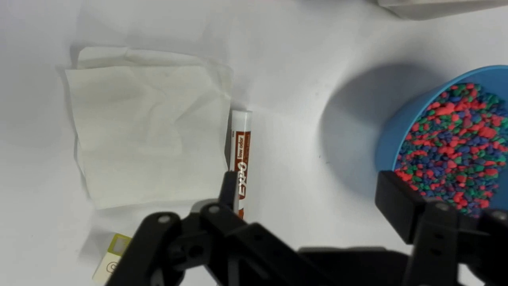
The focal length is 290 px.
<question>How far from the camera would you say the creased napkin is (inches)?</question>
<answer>About 9.9 inches</answer>
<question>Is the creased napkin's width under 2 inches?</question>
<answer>Nope</answer>
